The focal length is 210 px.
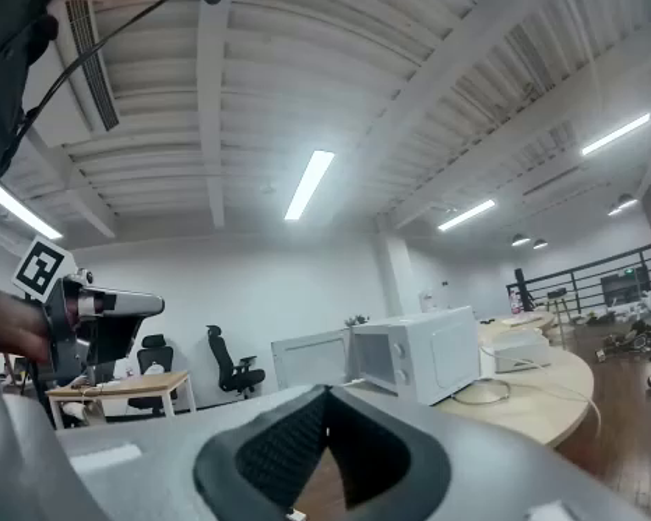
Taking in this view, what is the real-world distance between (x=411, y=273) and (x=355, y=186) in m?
2.108

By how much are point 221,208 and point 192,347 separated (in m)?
1.902

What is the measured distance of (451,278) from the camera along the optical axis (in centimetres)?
447.9

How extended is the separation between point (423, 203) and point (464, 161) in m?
0.923

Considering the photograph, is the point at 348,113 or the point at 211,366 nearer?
the point at 348,113

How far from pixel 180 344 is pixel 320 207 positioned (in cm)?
288.3

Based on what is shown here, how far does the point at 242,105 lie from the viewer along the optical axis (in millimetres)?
1580

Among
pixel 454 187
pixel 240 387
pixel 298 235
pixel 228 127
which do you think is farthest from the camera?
pixel 298 235

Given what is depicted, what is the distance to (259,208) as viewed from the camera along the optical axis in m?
3.206

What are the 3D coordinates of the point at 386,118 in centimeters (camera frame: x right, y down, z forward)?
(58.0, -139.7, 184.9)

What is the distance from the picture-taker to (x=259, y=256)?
3.159 metres

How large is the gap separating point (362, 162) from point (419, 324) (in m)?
2.196

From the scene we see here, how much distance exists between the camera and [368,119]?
6.418ft

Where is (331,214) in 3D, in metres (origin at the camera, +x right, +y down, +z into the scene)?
(0.094, -0.695, 3.168)

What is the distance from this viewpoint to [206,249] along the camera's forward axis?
2.899m

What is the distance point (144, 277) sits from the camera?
246.9 centimetres

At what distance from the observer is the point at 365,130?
6.888ft

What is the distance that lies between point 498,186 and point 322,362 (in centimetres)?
459.7

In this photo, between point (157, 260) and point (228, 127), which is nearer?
point (228, 127)

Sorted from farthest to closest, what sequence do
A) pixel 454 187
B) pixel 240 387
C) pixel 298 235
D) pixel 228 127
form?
pixel 298 235 → pixel 454 187 → pixel 240 387 → pixel 228 127

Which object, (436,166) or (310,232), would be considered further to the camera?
(310,232)

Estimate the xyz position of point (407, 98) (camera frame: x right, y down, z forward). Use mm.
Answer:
(703, -1438, 1579)

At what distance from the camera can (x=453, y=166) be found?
8.846 ft
